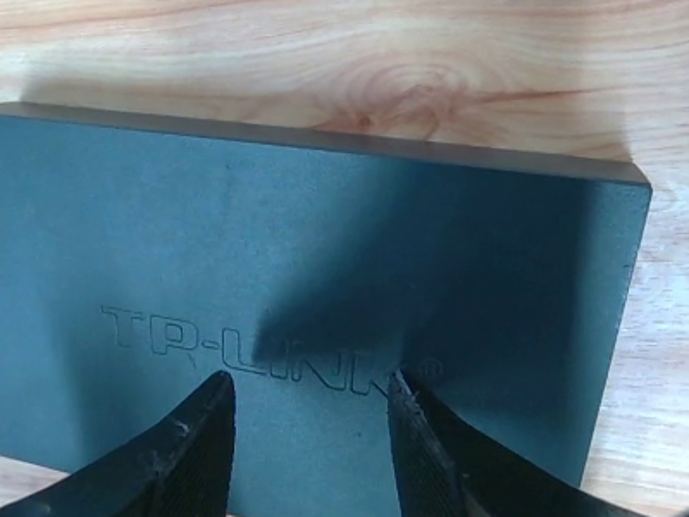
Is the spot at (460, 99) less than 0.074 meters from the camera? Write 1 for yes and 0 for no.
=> 0
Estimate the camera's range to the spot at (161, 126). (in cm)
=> 15.2 centimeters
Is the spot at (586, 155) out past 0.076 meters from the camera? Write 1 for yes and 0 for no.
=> 1
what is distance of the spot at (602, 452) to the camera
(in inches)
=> 6.6 inches
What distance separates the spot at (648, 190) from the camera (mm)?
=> 123 millimeters
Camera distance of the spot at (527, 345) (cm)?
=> 13.7 centimeters
